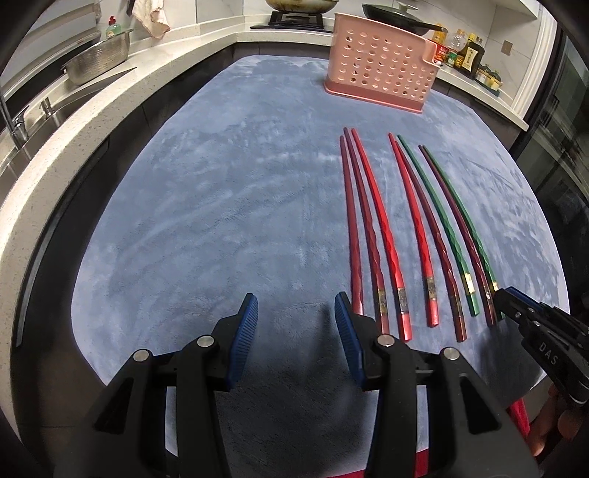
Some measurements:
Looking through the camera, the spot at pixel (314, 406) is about 11 cm away.
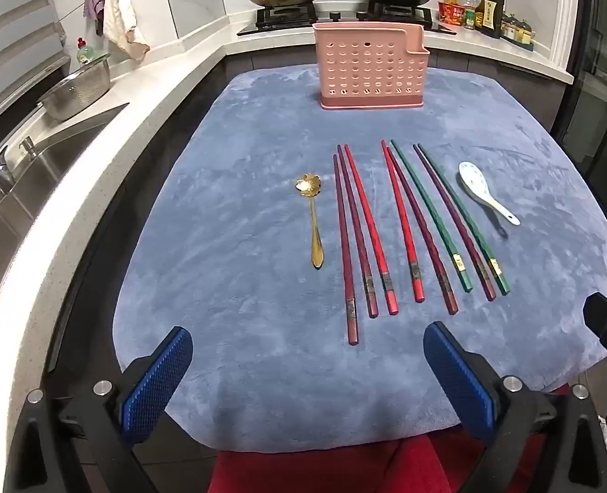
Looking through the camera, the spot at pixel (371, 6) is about 83 cm away.
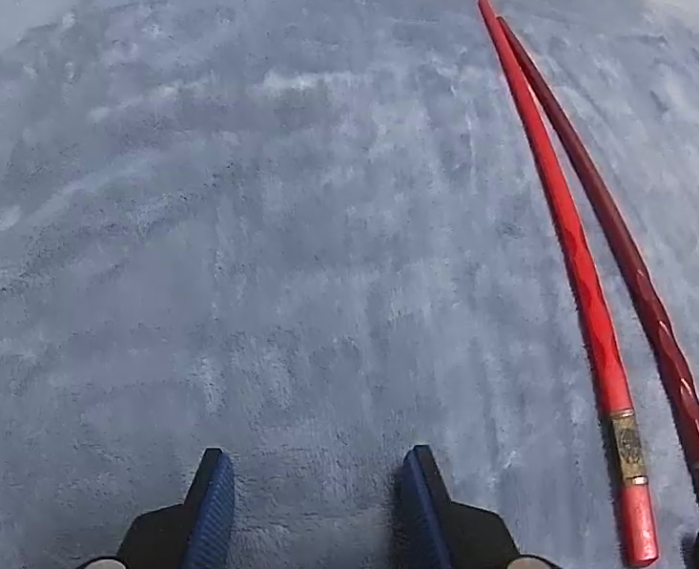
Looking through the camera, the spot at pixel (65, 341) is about 14 cm away.
